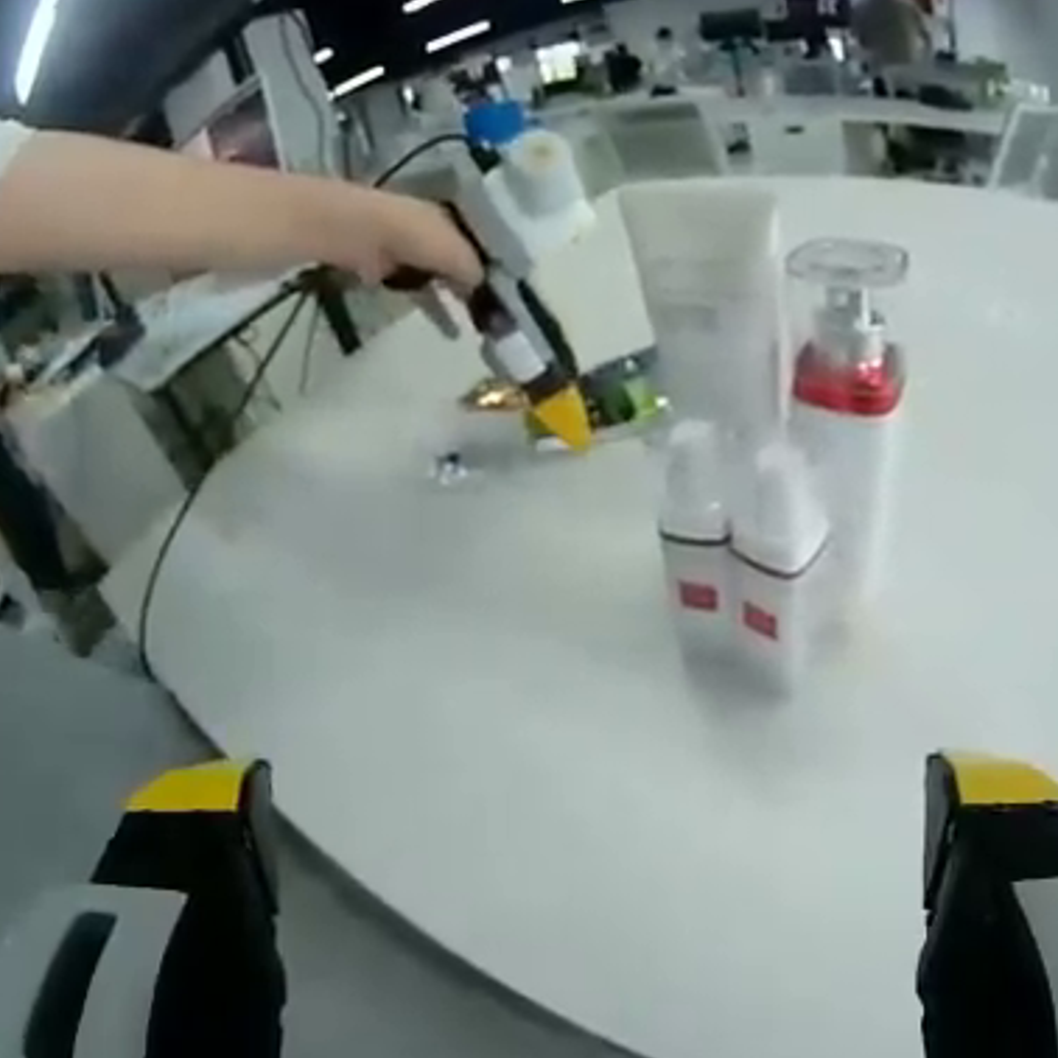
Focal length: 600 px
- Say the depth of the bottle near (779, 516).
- About 17.8 centimetres
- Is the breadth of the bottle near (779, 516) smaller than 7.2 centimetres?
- Yes
